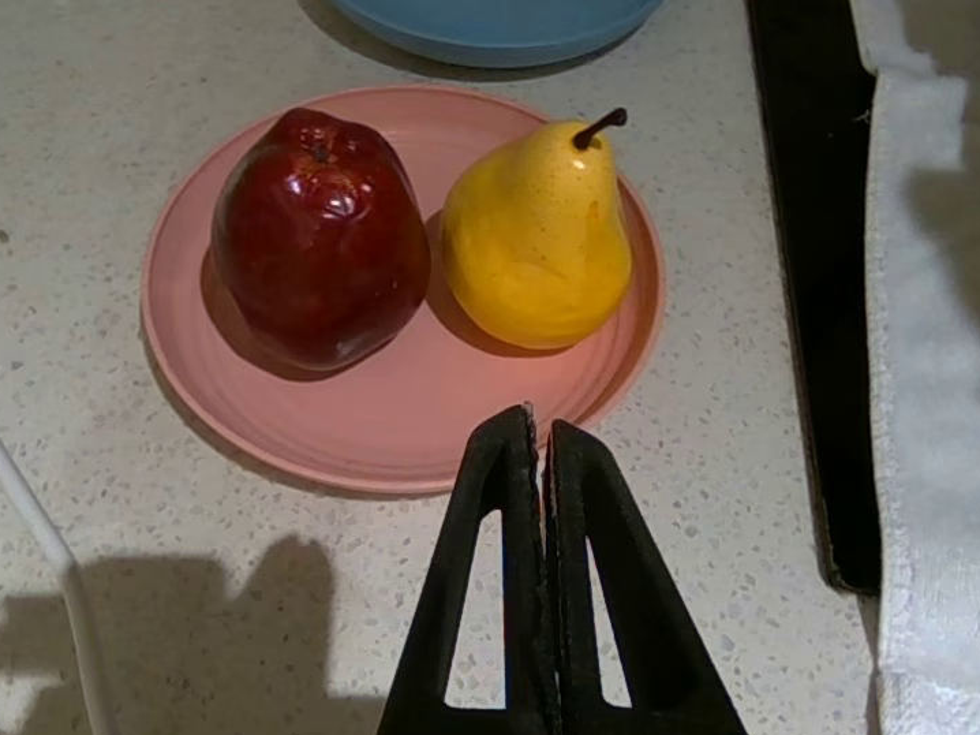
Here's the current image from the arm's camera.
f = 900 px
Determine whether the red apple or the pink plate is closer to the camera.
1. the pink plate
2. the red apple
2
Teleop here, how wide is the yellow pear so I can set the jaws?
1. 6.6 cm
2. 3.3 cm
1
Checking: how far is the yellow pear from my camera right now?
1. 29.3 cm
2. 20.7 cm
1
